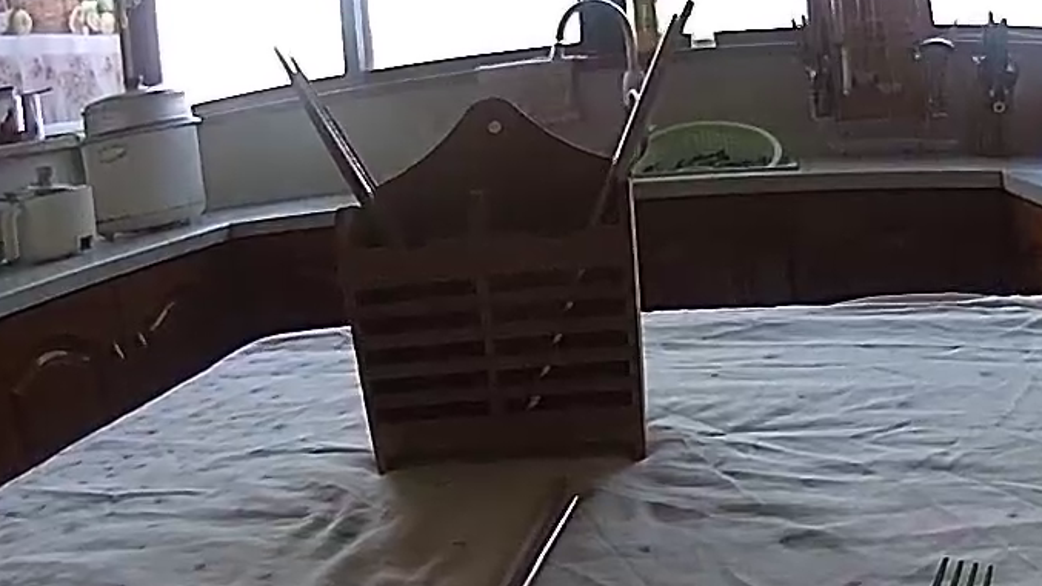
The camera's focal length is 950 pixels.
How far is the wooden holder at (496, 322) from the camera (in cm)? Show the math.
True size ≈ 14.5 cm
Edges: (343, 290), (636, 273)
Apparent size = √((636 - 343)² + (290 - 273)²) = 293 px
Depth = focal length × true size / apparent size = 950 × 14.5 / 293 = 47.0 cm
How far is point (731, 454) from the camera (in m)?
0.462
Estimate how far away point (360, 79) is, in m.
2.270
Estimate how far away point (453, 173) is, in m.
0.496
